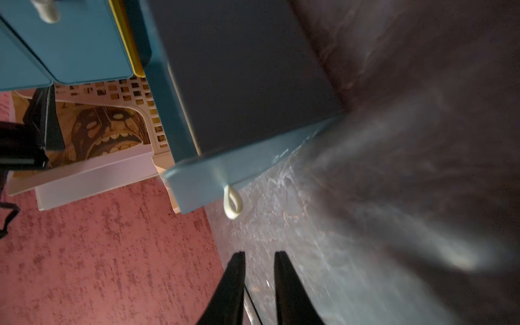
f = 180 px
**Question:** Work out how far left or right the drawer at (x=78, y=48) is from the claw. Roughly is fine.
**Answer:** left: 0.17 metres

**Question:** Along the approach direction, how far must the gripper still advance to reach the drawer at (x=78, y=48)? Roughly is fine.
**Answer:** 0.13 metres

